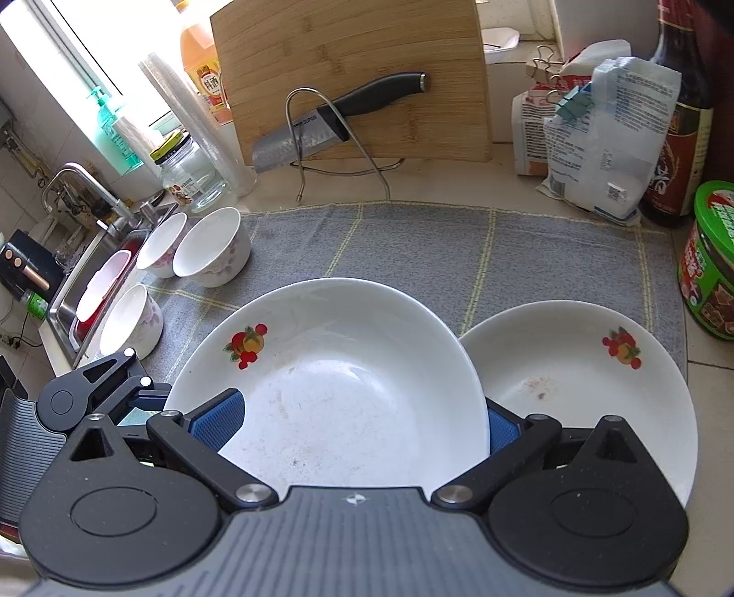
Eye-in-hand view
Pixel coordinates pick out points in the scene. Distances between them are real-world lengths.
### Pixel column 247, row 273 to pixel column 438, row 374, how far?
about 0.320 meters

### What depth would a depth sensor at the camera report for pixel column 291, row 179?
about 0.487 meters

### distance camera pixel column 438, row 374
about 0.129 meters

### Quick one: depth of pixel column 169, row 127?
about 0.706 meters

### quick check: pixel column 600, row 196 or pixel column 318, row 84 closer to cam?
pixel column 600, row 196

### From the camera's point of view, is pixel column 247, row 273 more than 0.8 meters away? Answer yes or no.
no

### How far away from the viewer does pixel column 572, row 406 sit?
about 0.182 meters

